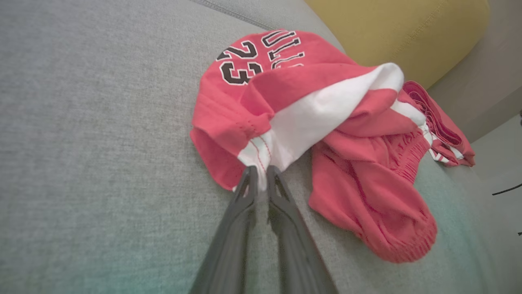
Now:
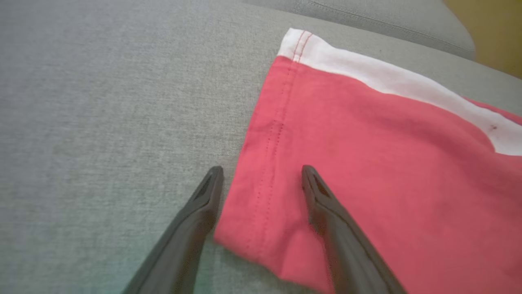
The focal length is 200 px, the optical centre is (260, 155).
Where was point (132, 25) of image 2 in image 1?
out of view
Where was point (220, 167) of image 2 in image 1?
moved
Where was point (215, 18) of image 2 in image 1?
out of view
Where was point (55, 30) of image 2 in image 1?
out of view
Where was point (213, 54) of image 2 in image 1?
out of view
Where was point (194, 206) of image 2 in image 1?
on the gripper
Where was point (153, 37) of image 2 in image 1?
out of view
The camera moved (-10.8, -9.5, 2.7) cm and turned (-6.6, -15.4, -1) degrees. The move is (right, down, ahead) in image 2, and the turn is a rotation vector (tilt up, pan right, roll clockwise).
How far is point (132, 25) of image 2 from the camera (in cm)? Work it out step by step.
Match in image 1: out of view, so can't triangulate
Depth ≈ 15.1 cm
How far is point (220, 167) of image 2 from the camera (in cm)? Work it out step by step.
Match in image 1: it moved, so can't triangulate
Depth ≈ 9.9 cm
